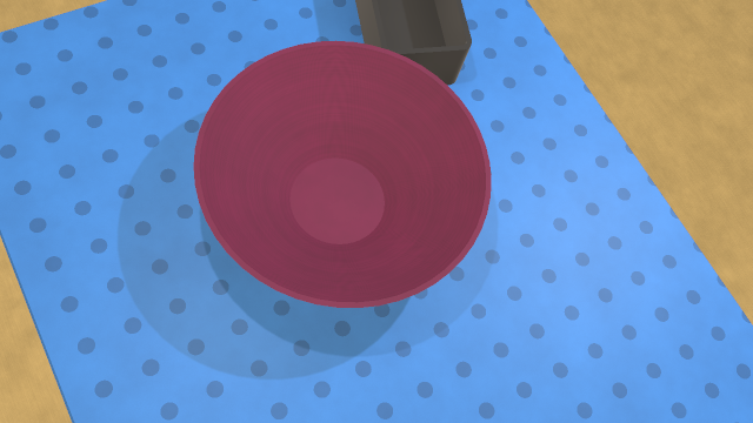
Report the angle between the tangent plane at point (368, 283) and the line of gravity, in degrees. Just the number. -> 46
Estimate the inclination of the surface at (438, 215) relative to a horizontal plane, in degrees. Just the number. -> 43
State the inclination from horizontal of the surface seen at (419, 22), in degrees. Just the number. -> 0
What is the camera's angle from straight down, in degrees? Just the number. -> 25
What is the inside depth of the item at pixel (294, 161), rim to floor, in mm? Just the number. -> 73
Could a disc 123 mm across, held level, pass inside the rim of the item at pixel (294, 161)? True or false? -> true
